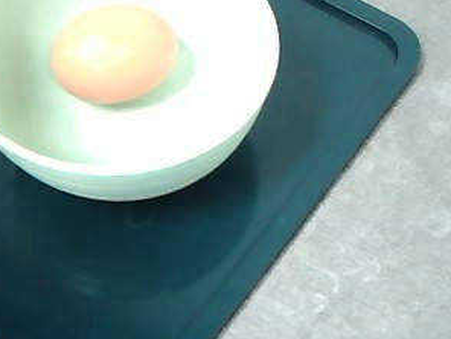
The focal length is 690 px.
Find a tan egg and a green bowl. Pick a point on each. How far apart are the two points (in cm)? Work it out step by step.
Tan egg: at (115, 55), depth ≈ 30.7 cm
Green bowl: at (209, 58), depth ≈ 32.4 cm
Gap in the image plane ≈ 4.2 cm
Depth gap = 32.4 - 30.7 = 1.7 cm
Straight-line distance = √(gap in the image plane² + depth gap²) = √(4.2² + 1.7²) = 4.5 cm
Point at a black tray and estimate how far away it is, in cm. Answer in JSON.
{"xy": [104, 286], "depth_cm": 29.8}
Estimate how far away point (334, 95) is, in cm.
35.0
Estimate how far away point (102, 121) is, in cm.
32.7
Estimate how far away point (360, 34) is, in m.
0.369
